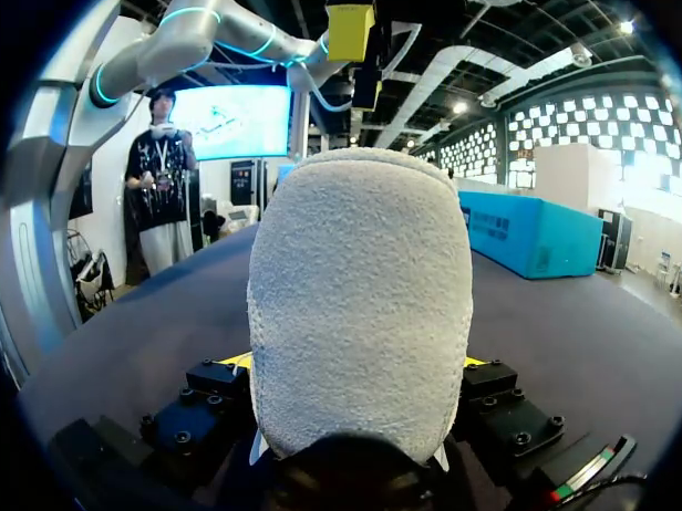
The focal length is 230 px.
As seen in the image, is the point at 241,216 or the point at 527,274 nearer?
the point at 527,274

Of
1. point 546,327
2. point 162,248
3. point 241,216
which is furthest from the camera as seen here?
point 241,216

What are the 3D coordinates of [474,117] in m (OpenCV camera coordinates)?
(3.830, -4.115, 5.135)

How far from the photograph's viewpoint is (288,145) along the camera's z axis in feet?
5.51

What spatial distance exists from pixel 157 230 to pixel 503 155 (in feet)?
23.34

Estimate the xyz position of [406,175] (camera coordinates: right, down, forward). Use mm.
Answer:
(17, -22, 58)

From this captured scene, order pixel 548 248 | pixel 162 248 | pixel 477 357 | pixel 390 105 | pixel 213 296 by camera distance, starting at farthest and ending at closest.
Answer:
pixel 390 105 > pixel 162 248 > pixel 548 248 > pixel 213 296 > pixel 477 357

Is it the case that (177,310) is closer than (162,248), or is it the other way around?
(177,310)

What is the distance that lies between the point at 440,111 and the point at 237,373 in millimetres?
7635

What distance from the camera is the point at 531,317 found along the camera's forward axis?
0.631 ft

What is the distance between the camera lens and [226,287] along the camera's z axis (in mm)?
280

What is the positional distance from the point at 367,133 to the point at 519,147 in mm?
4663

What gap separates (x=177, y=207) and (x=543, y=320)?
4.865 ft

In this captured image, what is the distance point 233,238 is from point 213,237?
10.229 ft

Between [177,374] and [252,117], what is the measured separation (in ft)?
6.35

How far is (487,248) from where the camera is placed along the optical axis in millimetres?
433

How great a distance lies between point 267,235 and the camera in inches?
2.40

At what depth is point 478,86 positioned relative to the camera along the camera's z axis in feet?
13.10

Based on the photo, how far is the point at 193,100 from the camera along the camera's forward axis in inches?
51.79

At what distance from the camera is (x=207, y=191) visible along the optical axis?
351.6 cm

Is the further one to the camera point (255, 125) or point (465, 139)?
point (465, 139)

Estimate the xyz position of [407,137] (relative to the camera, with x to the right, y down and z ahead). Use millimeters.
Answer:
(2131, -3873, 6691)

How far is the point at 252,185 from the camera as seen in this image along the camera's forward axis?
166.52 inches
